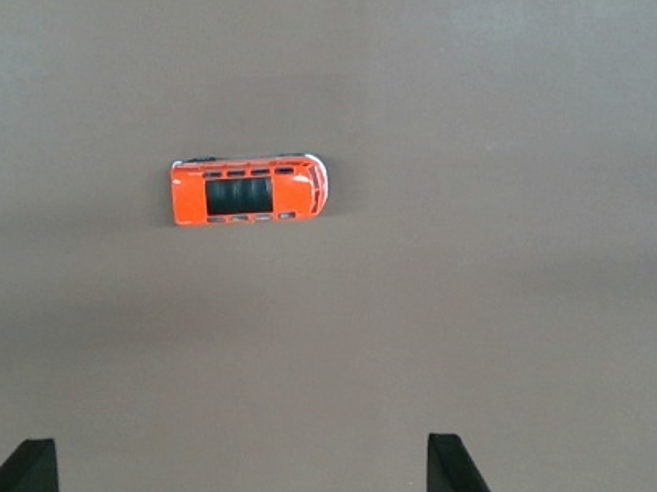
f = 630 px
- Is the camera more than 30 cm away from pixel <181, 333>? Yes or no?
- Yes
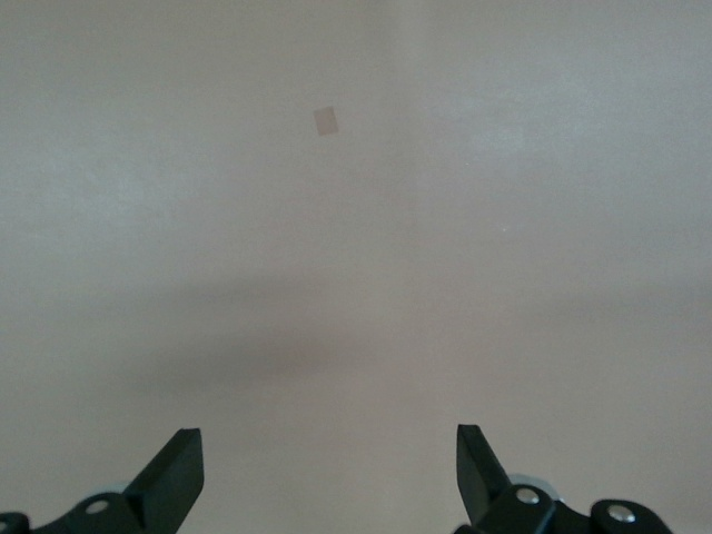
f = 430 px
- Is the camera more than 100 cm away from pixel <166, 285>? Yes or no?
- No
